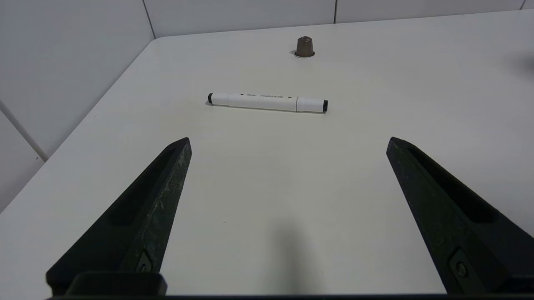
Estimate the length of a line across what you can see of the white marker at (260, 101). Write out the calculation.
True span ≈ 17.2 cm
Endpoints: (207, 98), (327, 106)
Span in the image = sqrt((327 - 207)^2 + (106 - 98)^2) = 120 px
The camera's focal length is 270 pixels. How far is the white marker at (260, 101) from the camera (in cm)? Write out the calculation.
Depth = focal length * true span / span in the image = 270 * 17.2 / 120 = 38.7 cm
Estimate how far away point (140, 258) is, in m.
0.079
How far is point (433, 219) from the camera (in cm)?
9.6
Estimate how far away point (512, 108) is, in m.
0.336
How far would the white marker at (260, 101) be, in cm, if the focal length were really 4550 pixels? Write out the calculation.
Depth = focal length * true span / span in the image = 4550 * 17.2 / 120 = 652.2 cm
